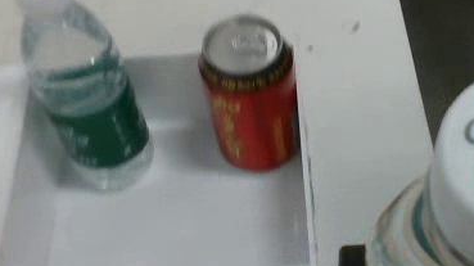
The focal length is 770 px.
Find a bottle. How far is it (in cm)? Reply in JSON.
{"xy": [77, 76], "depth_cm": 49.0}
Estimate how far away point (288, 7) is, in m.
0.713
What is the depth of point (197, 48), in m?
0.684
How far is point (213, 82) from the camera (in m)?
0.518
